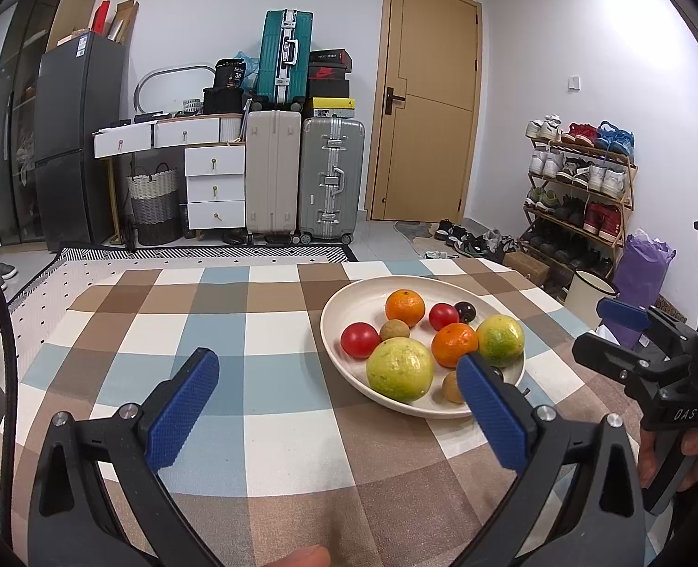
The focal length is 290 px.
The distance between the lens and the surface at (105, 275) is 1062 millimeters.
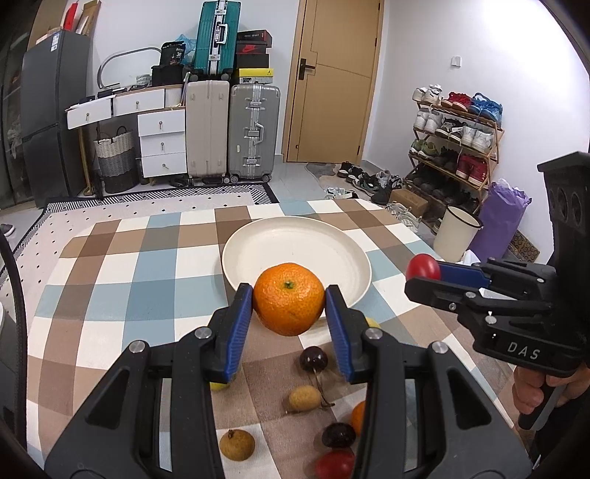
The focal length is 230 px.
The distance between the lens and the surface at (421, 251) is 383 millimeters.
